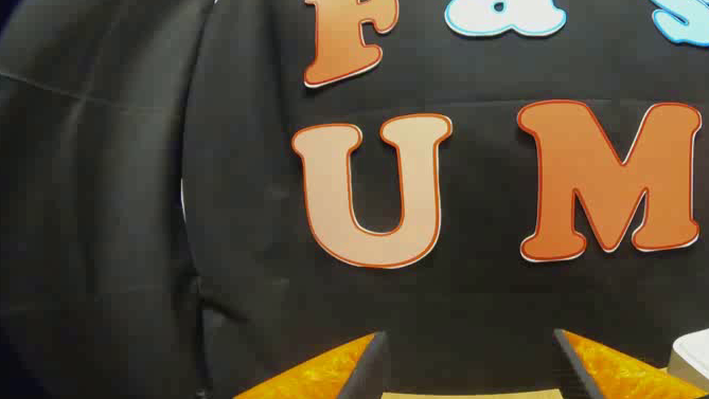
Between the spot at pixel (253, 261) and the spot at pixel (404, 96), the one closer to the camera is the spot at pixel (404, 96).
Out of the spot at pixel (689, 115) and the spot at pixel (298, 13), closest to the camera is the spot at pixel (689, 115).
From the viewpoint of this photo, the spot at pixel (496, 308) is 20.6 inches away.
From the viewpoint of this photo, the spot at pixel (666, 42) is 14.3 inches away.
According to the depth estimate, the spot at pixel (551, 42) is 18.2 inches from the camera.
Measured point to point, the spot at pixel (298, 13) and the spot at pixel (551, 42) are 22.6 inches apart.
